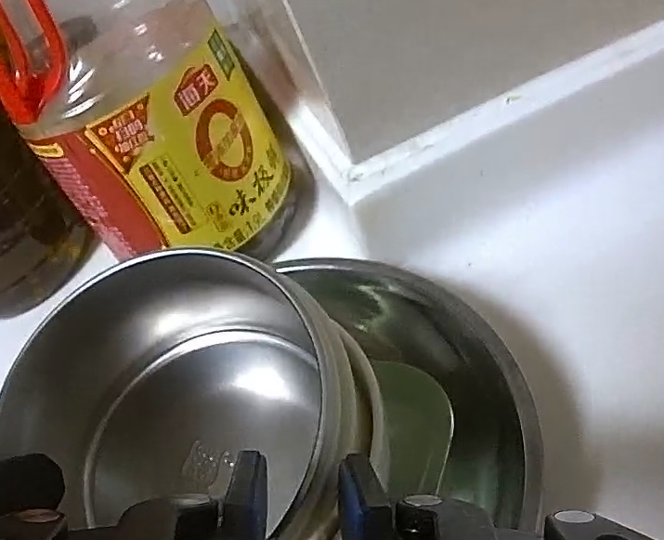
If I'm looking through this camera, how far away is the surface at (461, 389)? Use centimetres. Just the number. 25.0
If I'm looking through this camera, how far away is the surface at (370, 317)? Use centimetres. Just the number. 27.8
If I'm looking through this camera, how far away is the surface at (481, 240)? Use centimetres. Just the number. 32.8
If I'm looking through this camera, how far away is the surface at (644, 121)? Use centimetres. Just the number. 32.6
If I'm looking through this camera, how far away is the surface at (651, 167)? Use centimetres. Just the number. 32.6
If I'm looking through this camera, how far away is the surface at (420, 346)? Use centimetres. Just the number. 26.4
